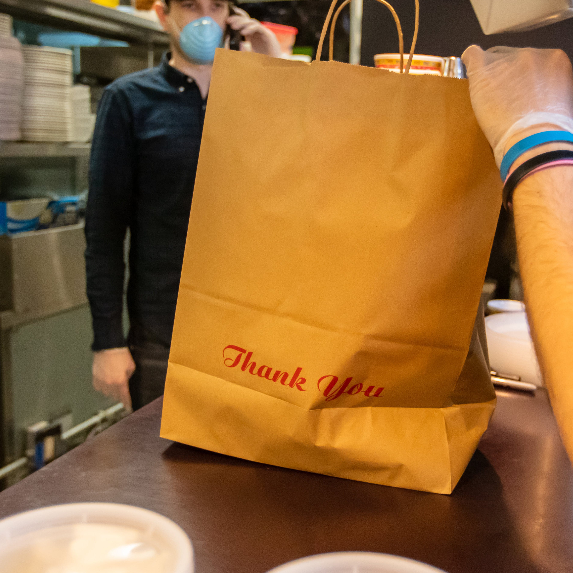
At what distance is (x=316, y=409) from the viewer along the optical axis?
0.77 m

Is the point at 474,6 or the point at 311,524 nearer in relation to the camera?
the point at 311,524

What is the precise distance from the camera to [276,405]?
2.59 feet

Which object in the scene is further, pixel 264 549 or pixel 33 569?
pixel 264 549

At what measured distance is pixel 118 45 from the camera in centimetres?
332

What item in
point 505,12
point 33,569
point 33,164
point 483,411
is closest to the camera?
point 33,569

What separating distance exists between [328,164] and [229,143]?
132mm

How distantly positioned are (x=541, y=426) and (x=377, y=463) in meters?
0.36

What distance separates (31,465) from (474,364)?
7.16ft

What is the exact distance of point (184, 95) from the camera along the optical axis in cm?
186

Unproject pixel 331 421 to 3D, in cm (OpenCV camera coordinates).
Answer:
(5, 16, 78)

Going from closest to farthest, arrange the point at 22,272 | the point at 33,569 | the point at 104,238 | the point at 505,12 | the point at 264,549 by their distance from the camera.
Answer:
the point at 33,569, the point at 264,549, the point at 505,12, the point at 104,238, the point at 22,272

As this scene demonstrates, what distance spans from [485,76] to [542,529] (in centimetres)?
50

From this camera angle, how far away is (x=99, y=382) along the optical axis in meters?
1.87

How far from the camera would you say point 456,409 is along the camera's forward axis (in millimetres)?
783

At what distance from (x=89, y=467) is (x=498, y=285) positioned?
141 cm

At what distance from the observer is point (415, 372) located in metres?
0.76

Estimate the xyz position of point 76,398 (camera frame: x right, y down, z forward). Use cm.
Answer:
(-85, 45, 278)

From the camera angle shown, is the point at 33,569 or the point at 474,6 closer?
the point at 33,569

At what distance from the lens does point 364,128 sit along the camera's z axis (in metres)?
0.72

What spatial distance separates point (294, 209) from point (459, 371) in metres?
0.27

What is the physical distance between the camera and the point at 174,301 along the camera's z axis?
6.15ft

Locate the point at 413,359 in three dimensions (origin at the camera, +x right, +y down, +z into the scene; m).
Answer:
(0.14, 0.08, 0.75)
